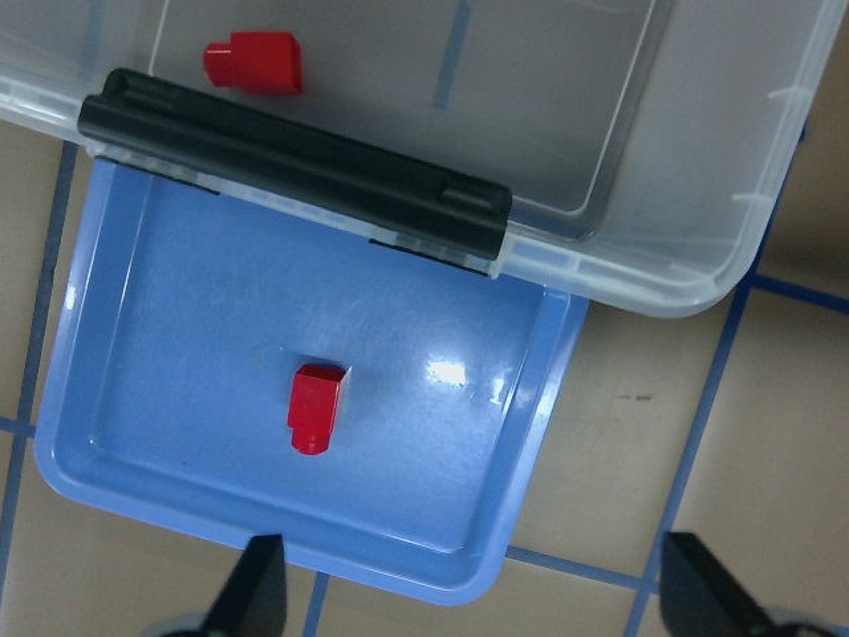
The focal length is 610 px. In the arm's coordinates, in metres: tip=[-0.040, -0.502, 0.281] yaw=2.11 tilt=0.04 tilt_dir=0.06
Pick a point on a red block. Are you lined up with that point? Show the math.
Red block: pixel (316, 385)
Spot straight below the gripper: (452, 347)
Offset right in the picture ≈ -0.092 m
Offset up in the picture ≈ -0.021 m
Picture right, in the arm's axes = (cos(yaw), sin(yaw)) = (cos(2.11), sin(2.11)) = (-0.513, 0.858)
Picture up, in the arm's axes = (-sin(yaw), cos(yaw)) = (-0.858, -0.513)
Move = offset right · picture right + offset up · picture up = -0.092 · (-0.513, 0.858) + (-0.021) · (-0.858, -0.513) = (0.065, -0.068) m
New position = tip + move = (-0.040, -0.502) + (0.065, -0.068) = (0.025, -0.570) m
Distance to move = √(0.065² + (-0.068)²) = 0.094 m
Lined up (within 0.02 m)? 0.094 ≥ 0.02, so no
